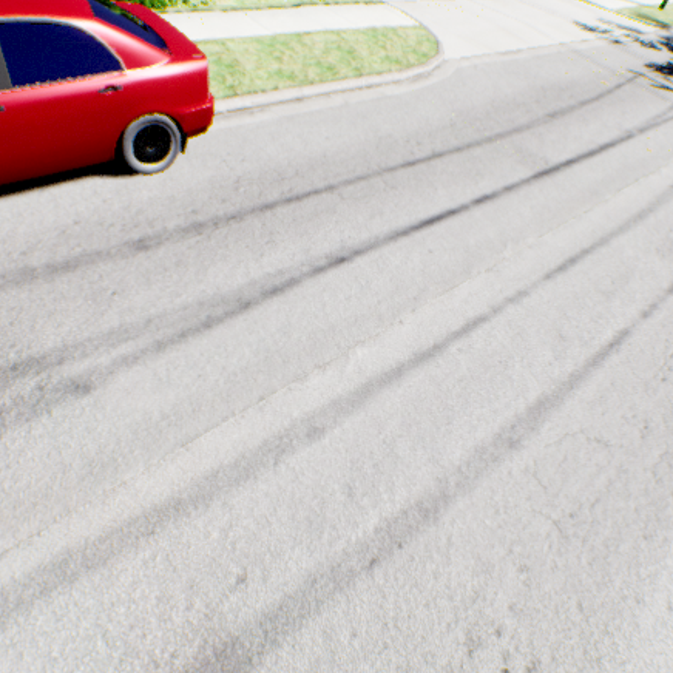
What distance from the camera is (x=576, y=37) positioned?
14214 millimetres

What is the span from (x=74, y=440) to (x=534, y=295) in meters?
4.95

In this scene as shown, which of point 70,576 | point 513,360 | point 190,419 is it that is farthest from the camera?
point 513,360

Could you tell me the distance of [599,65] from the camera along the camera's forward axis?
12.9 meters

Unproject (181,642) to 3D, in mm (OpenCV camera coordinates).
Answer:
(-923, 1839, 2906)

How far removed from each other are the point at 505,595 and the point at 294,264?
3708 millimetres

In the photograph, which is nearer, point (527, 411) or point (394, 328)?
point (527, 411)

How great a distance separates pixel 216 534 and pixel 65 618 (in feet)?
3.11

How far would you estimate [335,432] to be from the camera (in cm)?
407

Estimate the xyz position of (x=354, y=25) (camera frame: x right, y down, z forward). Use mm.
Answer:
(406, -6584, 10881)

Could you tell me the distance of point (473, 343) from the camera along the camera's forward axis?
5.09 meters

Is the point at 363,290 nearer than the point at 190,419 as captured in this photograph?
No

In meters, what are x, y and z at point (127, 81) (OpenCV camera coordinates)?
(-2.11, -2.57, 5.26)

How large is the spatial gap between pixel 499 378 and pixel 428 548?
1.95m

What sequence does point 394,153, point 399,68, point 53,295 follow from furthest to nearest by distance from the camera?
point 399,68
point 394,153
point 53,295

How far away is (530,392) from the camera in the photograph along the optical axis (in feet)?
15.6

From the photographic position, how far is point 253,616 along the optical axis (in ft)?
10.0

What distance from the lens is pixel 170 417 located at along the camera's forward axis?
392cm

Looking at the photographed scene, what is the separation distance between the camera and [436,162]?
763 centimetres

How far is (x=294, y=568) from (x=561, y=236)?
576 cm

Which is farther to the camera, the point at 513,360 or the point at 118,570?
the point at 513,360

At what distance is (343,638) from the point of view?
305 cm

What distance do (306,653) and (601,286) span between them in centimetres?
549
